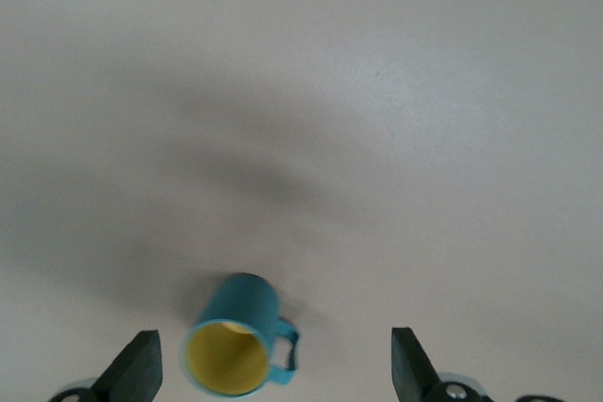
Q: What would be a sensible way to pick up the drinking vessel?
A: Grip it gently around its body or by its handle, without squeezing hard.
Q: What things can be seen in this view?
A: A blue mug with a yellow inside, two black gripper fingers and a pale surface.
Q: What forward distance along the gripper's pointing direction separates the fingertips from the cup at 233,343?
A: 0.239 m.
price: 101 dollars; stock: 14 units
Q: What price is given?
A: 101 dollars
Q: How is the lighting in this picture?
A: The light is soft and rather dim, with blurry shadows and a faint glow on the surface.
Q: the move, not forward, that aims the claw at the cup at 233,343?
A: 0.060 m to the left / 0.129 m down.
